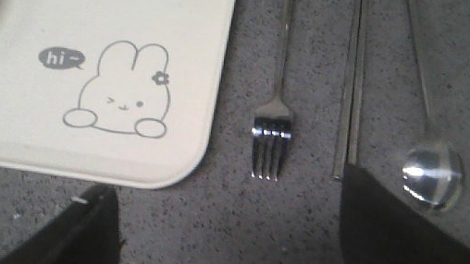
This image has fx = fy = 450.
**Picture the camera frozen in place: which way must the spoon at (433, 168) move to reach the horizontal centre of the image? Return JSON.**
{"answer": "left"}

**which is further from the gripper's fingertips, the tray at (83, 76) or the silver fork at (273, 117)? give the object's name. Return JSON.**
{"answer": "tray"}

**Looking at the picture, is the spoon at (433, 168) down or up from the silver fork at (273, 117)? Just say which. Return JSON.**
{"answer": "down"}

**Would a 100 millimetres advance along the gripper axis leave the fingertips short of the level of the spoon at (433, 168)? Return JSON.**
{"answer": true}

